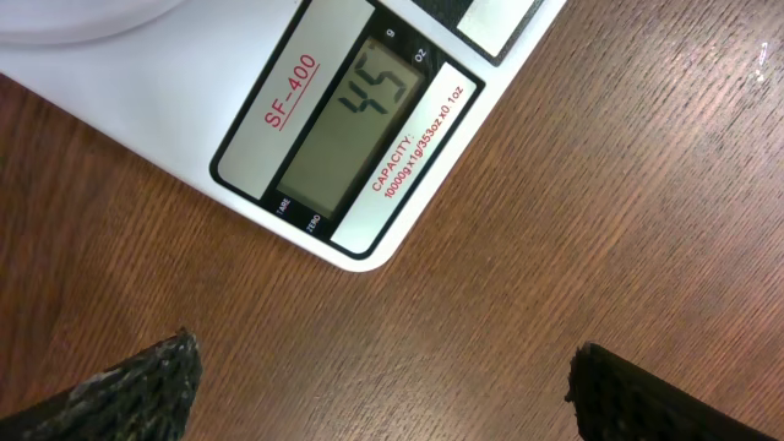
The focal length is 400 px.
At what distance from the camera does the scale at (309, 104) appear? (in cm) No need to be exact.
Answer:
Approx. 11 cm.
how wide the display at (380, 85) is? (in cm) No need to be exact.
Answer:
Approx. 2 cm.
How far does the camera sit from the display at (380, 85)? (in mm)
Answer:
Approx. 116 mm.
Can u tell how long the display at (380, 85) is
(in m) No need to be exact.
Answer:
Approx. 0.05 m.
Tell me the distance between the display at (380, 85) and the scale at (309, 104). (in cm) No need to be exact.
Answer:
Approx. 2 cm.
